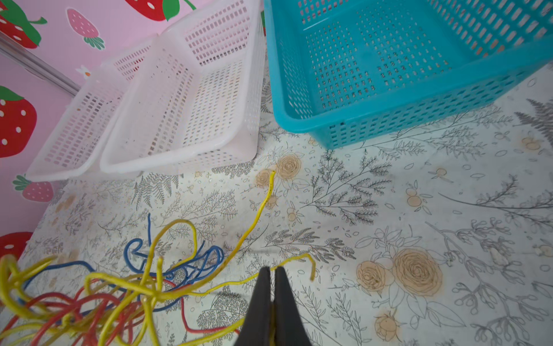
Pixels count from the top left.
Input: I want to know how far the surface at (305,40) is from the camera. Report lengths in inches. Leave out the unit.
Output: 15.2
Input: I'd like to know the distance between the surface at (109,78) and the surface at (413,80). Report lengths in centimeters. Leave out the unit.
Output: 74.0
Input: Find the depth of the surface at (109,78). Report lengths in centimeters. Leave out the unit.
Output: 55.9
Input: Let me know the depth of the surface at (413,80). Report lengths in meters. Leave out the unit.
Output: 0.263
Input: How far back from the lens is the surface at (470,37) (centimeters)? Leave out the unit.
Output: 23.5
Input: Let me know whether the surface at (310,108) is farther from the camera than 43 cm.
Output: No
